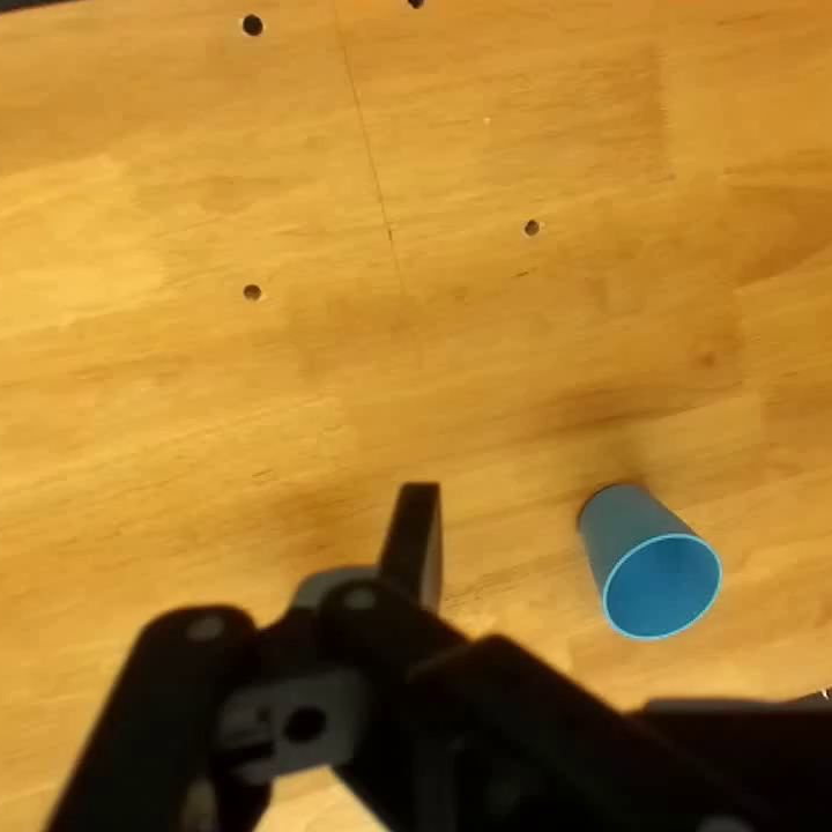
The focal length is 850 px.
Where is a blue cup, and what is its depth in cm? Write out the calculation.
Position in the image: (655, 567)
Opposite edges: (582, 508), (695, 621)
Size in pixels = √((695 - 582)² + (621 - 508)²) = 160 px
Real size ≈ 10.1 cm
Distance = focal length × real size / size in pixels = 850 × 10.1 / 160 = 53.7 cm
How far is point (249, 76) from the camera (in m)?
0.418
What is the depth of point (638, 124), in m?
0.471
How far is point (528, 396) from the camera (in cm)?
52.7
